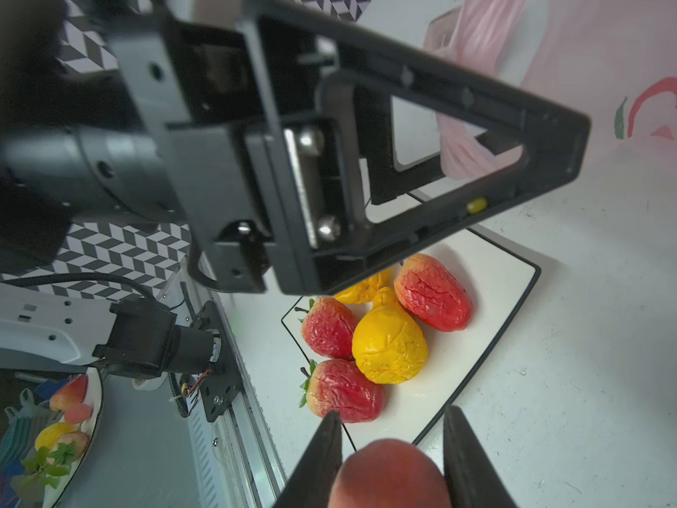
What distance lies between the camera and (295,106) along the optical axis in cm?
7.0

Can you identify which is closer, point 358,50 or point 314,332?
point 358,50

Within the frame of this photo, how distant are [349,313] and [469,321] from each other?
0.384 ft

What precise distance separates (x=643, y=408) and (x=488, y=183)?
0.193 meters

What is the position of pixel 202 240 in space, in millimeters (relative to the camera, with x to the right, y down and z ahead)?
(-39, -4, 87)

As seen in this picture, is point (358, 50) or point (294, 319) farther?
point (294, 319)

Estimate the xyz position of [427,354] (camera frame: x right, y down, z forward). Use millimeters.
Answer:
(78, 81, 237)

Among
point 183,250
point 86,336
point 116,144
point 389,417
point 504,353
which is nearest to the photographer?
point 116,144

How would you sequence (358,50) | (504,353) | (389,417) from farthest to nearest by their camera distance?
(389,417), (504,353), (358,50)

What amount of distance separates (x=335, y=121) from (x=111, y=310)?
0.397 meters

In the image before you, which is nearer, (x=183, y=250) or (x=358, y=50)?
(x=358, y=50)

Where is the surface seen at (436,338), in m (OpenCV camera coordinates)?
(0.089, 0.071, 0.245)

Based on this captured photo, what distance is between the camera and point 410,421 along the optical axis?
0.775ft

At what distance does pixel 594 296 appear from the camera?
185 millimetres

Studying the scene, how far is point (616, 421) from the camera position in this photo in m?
0.158

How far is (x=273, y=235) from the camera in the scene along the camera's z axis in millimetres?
86

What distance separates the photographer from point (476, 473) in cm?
6.0

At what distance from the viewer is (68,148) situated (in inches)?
4.18

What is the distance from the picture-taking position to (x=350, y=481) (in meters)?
0.072

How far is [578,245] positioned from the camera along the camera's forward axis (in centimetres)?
20.2

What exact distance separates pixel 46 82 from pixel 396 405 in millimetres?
273

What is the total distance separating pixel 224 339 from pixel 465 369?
13.65 inches

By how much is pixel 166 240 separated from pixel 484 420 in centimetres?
66.4
